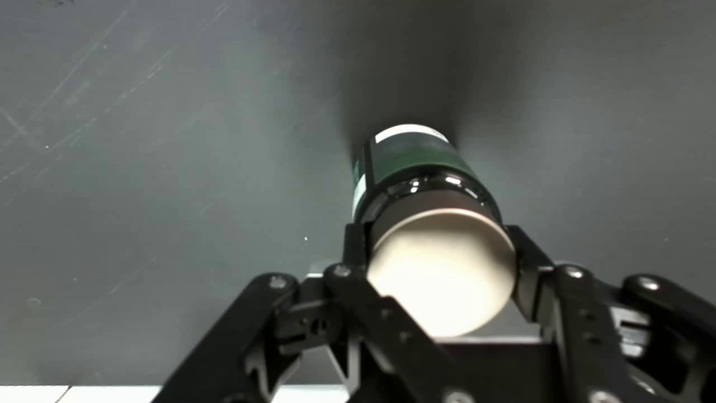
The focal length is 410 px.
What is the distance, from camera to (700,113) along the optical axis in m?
0.239

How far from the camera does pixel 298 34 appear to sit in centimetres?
22.3

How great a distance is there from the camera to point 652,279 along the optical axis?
0.390ft

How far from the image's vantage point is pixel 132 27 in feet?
0.732

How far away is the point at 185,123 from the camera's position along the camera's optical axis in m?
0.243

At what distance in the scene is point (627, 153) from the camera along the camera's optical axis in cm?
24.8

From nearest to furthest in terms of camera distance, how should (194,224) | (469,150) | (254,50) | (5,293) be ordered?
(254,50)
(469,150)
(194,224)
(5,293)

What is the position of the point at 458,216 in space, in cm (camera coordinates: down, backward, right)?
(0.4, -14.1, 3.4)

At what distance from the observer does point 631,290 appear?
0.117 metres

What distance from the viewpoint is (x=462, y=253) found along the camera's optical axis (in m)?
0.146

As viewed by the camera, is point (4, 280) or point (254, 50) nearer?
point (254, 50)

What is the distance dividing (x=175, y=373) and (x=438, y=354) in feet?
0.175

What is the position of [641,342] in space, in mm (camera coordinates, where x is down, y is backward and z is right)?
(39, -115, 79)

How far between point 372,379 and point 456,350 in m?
0.021

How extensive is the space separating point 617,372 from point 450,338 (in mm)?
84

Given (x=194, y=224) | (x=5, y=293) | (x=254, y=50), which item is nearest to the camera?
(x=254, y=50)

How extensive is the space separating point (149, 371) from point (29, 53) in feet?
0.764

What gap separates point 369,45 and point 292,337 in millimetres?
168

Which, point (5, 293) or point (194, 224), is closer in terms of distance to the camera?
point (194, 224)

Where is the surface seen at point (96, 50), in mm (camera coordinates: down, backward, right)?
(-85, -228, -146)

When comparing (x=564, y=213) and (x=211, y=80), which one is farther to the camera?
(x=564, y=213)

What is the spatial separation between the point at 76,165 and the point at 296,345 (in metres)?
0.217

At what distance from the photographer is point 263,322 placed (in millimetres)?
99
